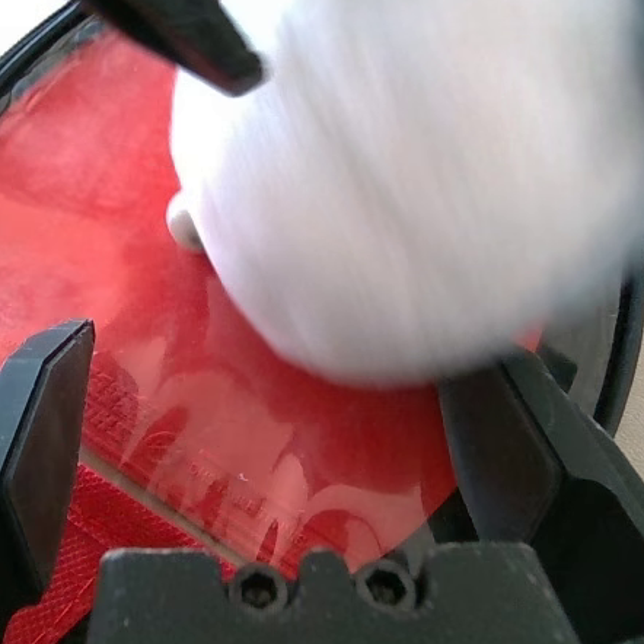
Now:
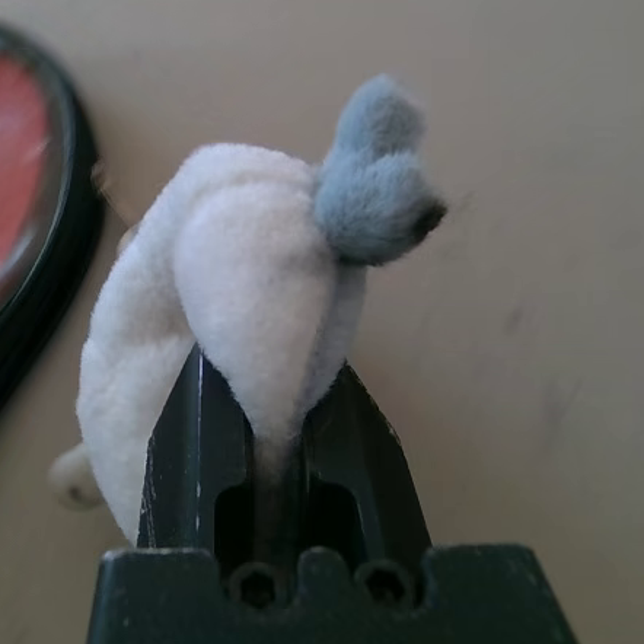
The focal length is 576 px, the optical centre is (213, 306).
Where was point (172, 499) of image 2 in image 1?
on the gripper
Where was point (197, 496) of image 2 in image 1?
on the gripper
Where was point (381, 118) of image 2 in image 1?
out of view
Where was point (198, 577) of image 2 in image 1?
on the gripper
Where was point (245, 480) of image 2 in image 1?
on the gripper
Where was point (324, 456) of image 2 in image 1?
on the gripper
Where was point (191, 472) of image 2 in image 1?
on the gripper
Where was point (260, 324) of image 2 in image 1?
out of view
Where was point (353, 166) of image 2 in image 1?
out of view
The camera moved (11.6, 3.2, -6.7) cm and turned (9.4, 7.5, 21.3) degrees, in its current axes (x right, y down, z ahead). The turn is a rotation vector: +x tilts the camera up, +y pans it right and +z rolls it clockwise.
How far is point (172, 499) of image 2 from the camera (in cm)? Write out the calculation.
Same point in image 1: it moves with the camera, so can't triangulate
Estimated depth ~ 8.2 cm
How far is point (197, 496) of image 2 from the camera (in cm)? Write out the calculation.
Same point in image 1: it moves with the camera, so can't triangulate
Estimated depth ~ 8.0 cm
